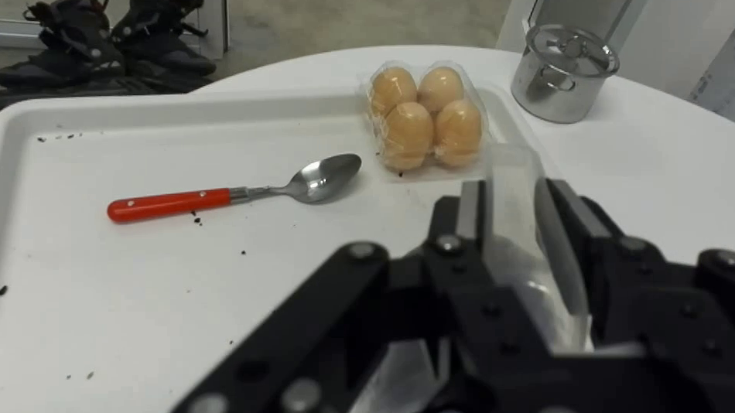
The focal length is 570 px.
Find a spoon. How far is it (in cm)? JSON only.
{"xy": [317, 182], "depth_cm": 45.8}
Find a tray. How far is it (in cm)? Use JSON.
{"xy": [73, 355], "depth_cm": 35.1}
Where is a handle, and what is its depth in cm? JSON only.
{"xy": [169, 204], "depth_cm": 42.4}
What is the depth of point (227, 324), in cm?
37.9
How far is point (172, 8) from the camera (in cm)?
154.9
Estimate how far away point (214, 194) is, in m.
0.44
